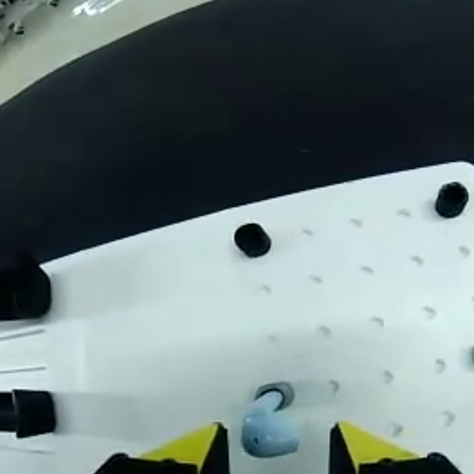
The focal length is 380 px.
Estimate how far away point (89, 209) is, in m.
0.18
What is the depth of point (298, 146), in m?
0.17
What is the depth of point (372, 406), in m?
0.13
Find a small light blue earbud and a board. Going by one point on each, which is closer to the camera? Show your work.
Small light blue earbud: pixel (271, 428), depth ≈ 10.8 cm
Board: pixel (348, 276), depth ≈ 14.6 cm
Compare the depths: 10.8 < 14.6
Closer: small light blue earbud
